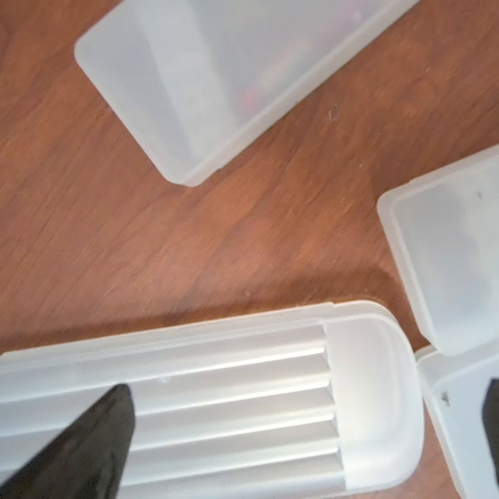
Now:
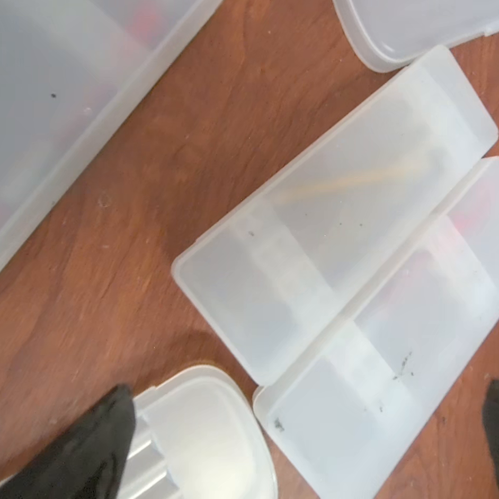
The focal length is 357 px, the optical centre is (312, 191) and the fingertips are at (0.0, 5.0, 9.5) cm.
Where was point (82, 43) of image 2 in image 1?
out of view
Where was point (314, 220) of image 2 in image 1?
out of view
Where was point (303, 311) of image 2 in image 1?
out of view
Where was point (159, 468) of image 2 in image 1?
[323, 377]
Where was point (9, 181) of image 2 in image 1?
[268, 71]
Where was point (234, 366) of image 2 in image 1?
[407, 318]
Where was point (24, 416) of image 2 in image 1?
[227, 278]
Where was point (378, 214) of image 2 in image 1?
out of view
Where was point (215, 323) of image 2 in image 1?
[412, 270]
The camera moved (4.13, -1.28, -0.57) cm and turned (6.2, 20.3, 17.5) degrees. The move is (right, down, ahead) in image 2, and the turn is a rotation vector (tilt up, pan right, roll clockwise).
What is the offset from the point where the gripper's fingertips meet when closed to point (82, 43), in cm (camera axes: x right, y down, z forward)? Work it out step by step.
Same point in image 1: out of view, so can't triangulate
Estimated depth ≈ 15.4 cm
Right of the camera ≈ -9.9 cm
Down from the camera ≈ -6.0 cm
From the fingertips = (right, down, depth) - fingertips = (-9.9, -6.0, 15.4) - (0.0, 5.0, 9.5) = (-9.9, -11.0, 5.9) cm
Between the fingers? no
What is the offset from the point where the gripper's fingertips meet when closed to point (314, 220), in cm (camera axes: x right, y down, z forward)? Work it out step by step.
Same point in image 1: out of view, so can't triangulate
Estimated depth ≈ 17.7 cm
Right of the camera = (x - centre x) × depth / focal length = (314 - 312) × 17.7 / 357 = 0.1 cm
Down from the camera = (y - centre y) × depth / focal length = (220 - 191) × 17.7 / 357 = 1.4 cm
From the fingertips = (right, down, depth) - fingertips = (0.1, 1.4, 17.7) - (0.0, 5.0, 9.5) = (0.1, -3.6, 8.2) cm
Between the fingers? no
